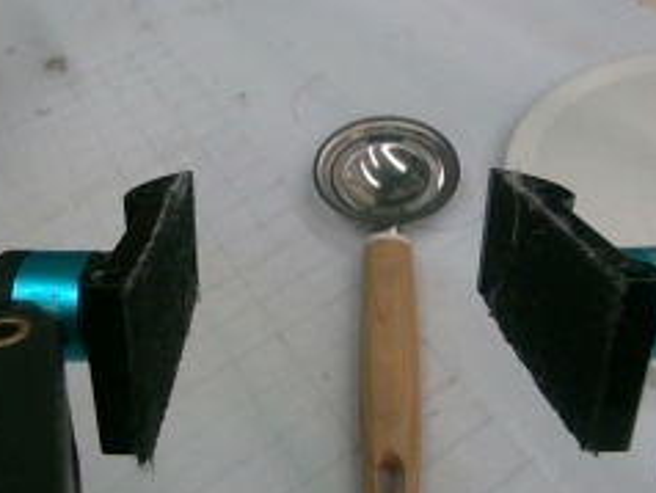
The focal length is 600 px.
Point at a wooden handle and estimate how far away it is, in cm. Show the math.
Position in the image: (390, 353)
Edges: (362, 380), (417, 380)
Apparent size = 417 - 362 = 55 px
True size: about 2.0 cm
Depth = focal length * true size / apparent size = 600 * 2.0 / 55 = 21.8 cm
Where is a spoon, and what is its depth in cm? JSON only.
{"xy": [387, 161], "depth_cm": 30.2}
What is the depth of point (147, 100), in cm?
39.0
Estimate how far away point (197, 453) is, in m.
0.23
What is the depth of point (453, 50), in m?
0.37
